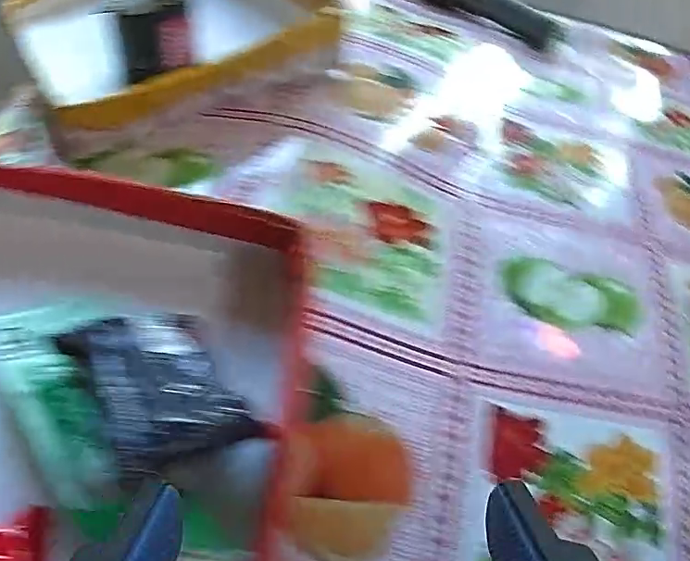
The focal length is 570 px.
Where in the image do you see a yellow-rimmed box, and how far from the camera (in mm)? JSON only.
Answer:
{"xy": [174, 29], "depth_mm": 320}

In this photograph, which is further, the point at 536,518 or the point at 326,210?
the point at 326,210

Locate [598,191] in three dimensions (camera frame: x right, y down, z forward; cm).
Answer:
(17.2, -6.4, 35.9)

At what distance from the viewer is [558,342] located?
0.272 m

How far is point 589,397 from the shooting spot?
25.2 centimetres

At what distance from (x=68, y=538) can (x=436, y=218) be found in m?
0.241

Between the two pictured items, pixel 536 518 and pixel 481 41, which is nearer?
pixel 536 518

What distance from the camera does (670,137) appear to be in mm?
426

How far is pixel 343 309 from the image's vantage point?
256 millimetres

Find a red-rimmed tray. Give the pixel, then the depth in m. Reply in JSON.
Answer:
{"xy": [119, 193], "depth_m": 0.224}

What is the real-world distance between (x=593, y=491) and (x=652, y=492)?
3.2 centimetres

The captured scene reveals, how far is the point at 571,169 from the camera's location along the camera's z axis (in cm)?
37.1

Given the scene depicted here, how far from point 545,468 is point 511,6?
17.87 inches

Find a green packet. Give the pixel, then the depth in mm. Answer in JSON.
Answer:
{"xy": [44, 399], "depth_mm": 171}

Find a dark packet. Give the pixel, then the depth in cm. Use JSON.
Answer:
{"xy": [156, 390], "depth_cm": 16.6}

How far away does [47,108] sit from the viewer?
0.283 metres

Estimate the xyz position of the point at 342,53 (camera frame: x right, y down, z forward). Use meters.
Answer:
(-0.001, -0.146, 0.346)

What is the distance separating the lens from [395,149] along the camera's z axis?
0.334 metres

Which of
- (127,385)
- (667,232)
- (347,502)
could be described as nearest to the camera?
(127,385)

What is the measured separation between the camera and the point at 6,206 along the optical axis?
22.4cm

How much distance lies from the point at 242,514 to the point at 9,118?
0.308 m
